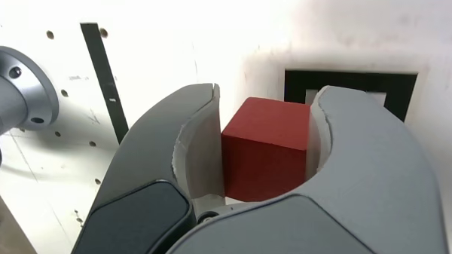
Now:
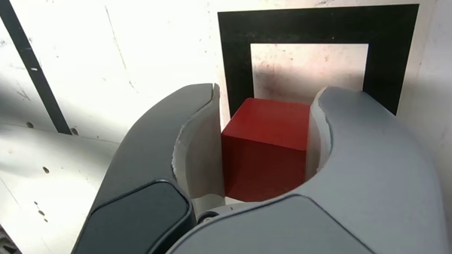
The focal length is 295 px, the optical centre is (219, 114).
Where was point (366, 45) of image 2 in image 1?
[385, 95]
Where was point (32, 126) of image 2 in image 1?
[94, 145]
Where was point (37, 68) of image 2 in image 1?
[115, 99]
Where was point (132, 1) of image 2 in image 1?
[219, 58]
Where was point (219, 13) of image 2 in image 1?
[286, 70]
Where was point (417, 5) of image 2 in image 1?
[418, 75]
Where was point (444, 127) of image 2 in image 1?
[431, 145]
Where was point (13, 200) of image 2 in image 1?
[50, 210]
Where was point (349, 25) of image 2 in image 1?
[375, 83]
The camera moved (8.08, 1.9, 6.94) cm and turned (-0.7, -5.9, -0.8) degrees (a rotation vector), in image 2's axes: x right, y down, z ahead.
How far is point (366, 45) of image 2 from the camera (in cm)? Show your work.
In image 1: (385, 95)
Lens distortion: small
Without the rotation = (385, 95) rotated by (0.7, 5.9, 0.8) degrees = (428, 93)
Disparity in x = 428 − 366 = 62 px
Pixels from centre = 428 − 219 = 209 px
Depth = (focal length × move right − pixels from centre × move ahead) / disparity = (295 × 8.08 − 209 × 6.94) / 62 = (2383.6 − 1450.46) / 62 = 933.14 / 62 = 15.1 cm
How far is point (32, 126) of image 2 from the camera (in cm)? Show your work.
In image 1: (94, 145)
Lens distortion: small
Without the rotation = (94, 145) rotated by (0.7, 5.9, 0.8) degrees = (128, 139)
Disparity in x = 128 − 32 = 96 px
Pixels from centre = 128 − 219 = -91 px
Depth = (focal length × move right − pixels from centre × move ahead) / disparity = (295 × 8.08 − (-91) × 6.94) / 96 = (2383.6 − (-631.54)) / 96 = 3015.14 / 96 = 31.4 cm
